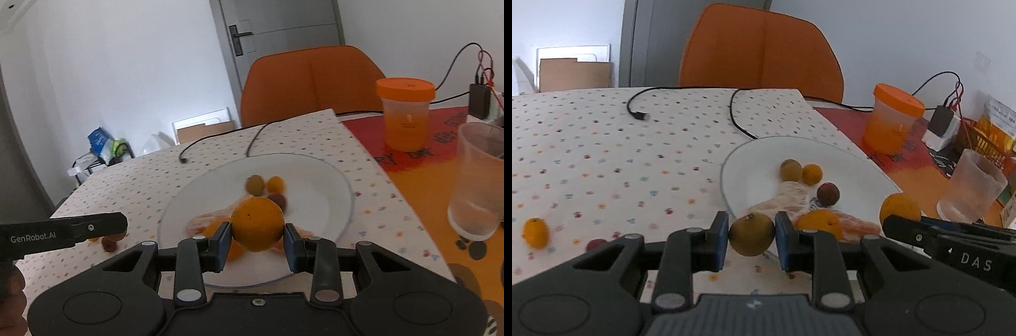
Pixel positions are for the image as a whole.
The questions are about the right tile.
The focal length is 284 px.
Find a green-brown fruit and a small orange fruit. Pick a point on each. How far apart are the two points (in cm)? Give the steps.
Green-brown fruit: at (790, 169), depth ≈ 31.2 cm
Small orange fruit: at (811, 174), depth ≈ 31.8 cm
Offset across the image ≈ 2.5 cm
Depth offset = 31.8 - 31.2 = 0.6 cm
Straight-line distance = √(offset across the image² + depth offset²) = √(2.5² + 0.6²) = 2.6 cm
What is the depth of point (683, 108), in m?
0.43
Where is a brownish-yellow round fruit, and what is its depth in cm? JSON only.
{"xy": [751, 233], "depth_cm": 13.2}
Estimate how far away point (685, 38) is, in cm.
153.8
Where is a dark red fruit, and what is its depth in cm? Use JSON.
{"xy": [828, 194], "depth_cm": 29.3}
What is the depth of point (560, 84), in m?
1.27
